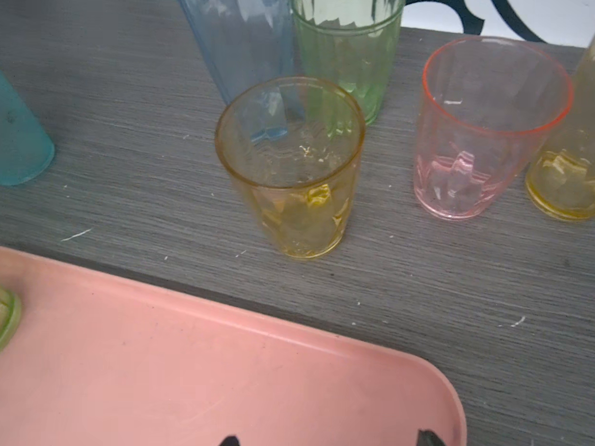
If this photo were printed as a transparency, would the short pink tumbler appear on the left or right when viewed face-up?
Right.

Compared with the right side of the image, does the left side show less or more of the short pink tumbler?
Less.

